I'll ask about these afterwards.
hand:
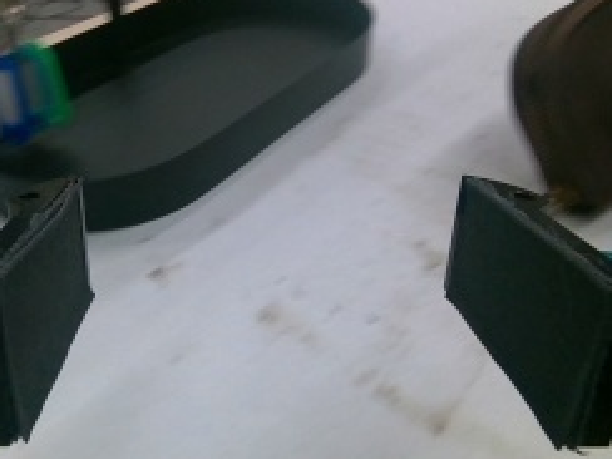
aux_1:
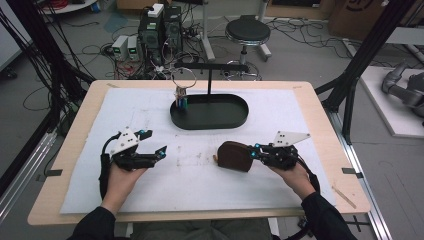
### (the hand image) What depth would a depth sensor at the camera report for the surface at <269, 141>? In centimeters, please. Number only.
29.7

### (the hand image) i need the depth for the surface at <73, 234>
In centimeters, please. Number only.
9.5

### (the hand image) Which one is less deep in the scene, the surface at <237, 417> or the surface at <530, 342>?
surface at <530, 342>

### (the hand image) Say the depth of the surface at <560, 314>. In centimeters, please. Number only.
8.5

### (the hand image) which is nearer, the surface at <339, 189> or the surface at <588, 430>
surface at <588, 430>

